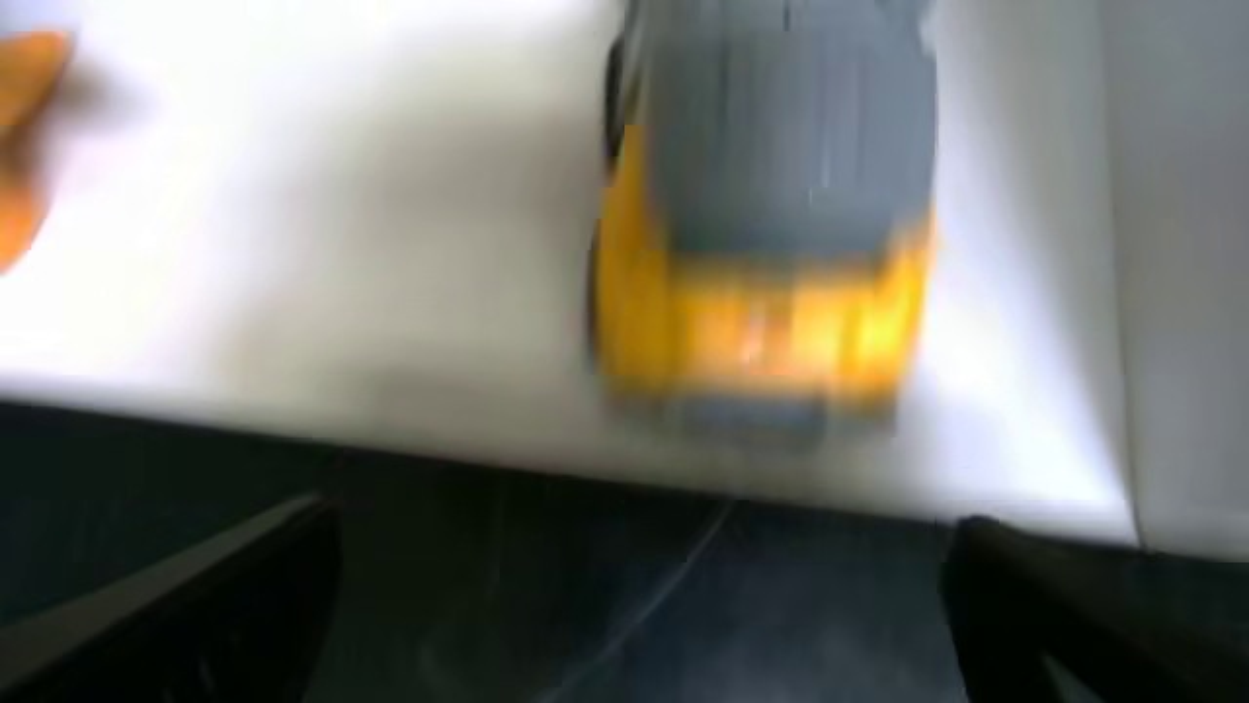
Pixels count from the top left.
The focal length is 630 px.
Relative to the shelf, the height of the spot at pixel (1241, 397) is 21 mm.
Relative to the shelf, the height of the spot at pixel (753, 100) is 69 mm.
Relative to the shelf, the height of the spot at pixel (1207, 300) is 16 mm.
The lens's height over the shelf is 139 mm.
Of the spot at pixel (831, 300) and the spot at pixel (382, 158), the spot at pixel (382, 158) is lower.
